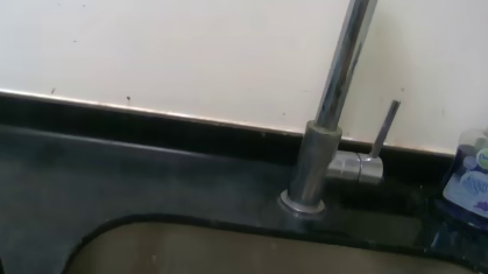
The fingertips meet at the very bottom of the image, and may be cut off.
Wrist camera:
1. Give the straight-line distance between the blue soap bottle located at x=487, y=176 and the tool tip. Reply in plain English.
The distance separating the blue soap bottle located at x=487, y=176 from the fingertips is 0.371 m.
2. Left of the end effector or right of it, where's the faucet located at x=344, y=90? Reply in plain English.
To reach the faucet located at x=344, y=90, the hand has to go right.
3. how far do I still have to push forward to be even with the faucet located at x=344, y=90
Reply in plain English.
Moving straight along its axis, the tool tip reaches the level of the faucet located at x=344, y=90 after 0.235 m.
